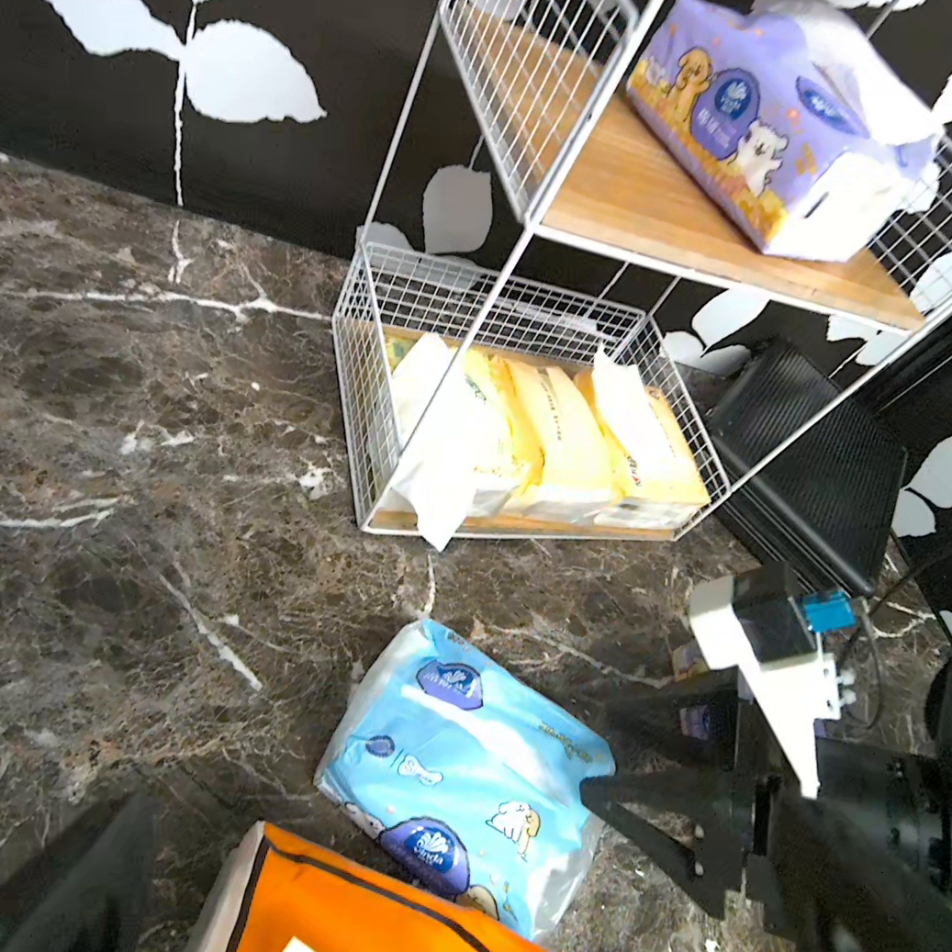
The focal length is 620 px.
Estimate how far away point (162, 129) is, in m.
0.51
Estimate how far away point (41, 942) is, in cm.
7.2
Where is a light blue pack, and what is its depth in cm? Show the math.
Position in the image: (455, 764)
Endpoints: (351, 697), (589, 866)
Span in pixels = √((589 - 351)² + (866 - 697)²) = 292 px
Real span ≈ 15.1 cm
Depth = focal length × real span / span in pixels = 620 × 15.1 / 292 = 32.1 cm
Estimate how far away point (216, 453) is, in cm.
41.4
